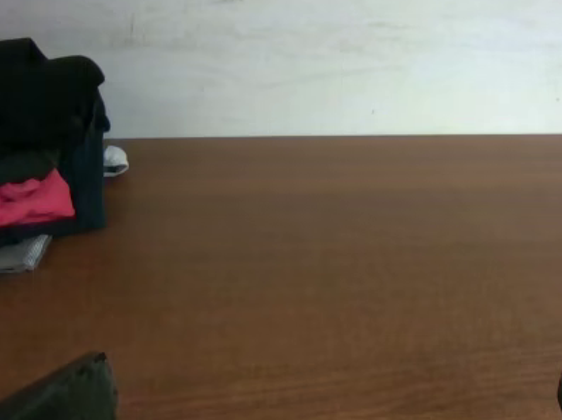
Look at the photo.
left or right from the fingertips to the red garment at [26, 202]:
left
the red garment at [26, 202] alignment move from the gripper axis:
10.1 inches left, 3.3 inches down
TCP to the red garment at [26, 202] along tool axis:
10.4 inches
